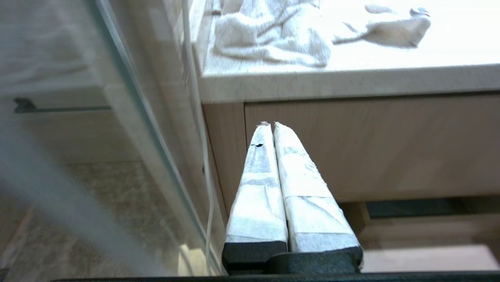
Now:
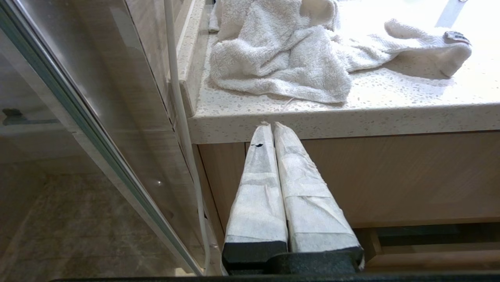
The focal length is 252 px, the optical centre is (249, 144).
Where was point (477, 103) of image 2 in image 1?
[438, 66]
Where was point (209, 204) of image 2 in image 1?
[212, 166]
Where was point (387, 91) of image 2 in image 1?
[364, 57]
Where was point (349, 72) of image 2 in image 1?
[333, 43]
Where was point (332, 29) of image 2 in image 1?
[318, 6]
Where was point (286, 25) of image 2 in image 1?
[279, 3]
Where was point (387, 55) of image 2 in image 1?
[365, 29]
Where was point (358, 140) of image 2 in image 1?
[342, 104]
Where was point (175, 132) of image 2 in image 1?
[186, 87]
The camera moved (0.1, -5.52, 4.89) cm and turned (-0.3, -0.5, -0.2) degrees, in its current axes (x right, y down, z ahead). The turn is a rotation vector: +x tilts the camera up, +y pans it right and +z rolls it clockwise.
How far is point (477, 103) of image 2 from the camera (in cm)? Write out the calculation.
In image 1: (438, 66)
Lens distortion: small
Without the rotation = (438, 66) rotated by (0.3, 0.5, 0.2) degrees = (442, 65)
Disparity in y = 65 - 103 = -38 px
Pixels from centre = 65 - 144 = -79 px
Depth = (focal length * move down - pixels from centre * move ahead) / disparity = (252 * (-5.52) - (-79) * 4.89) / (-38) = (-1391.04 - (-386.31)) / (-38) = -1004.73 / (-38) = 26.4 cm
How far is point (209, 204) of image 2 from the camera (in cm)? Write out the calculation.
In image 1: (212, 166)
Lens distortion: small
Without the rotation = (212, 166) rotated by (0.3, 0.5, 0.2) degrees = (214, 165)
Disparity in y = 165 - 204 = -39 px
Pixels from centre = 165 - 144 = 21 px
Depth = (focal length * move down - pixels from centre * move ahead) / disparity = (252 * (-5.52) - 21 * 4.89) / (-39) = (-1391.04 - 102.69) / (-39) = -1493.73 / (-39) = 38.3 cm
